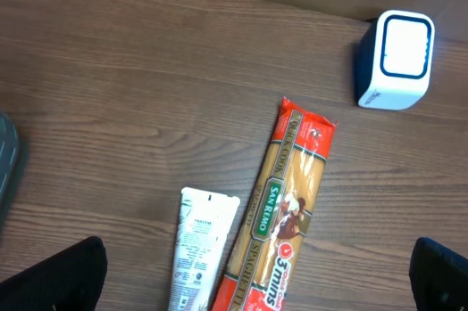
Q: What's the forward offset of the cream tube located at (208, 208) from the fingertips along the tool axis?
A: 22.8 cm.
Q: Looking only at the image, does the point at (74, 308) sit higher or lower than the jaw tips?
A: Lower.
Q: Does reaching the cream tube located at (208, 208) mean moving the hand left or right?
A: Left.
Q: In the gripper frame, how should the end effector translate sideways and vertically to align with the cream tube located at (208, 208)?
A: Left 5.8 cm, then down 15.6 cm.
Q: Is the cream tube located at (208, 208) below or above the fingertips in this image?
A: Above.
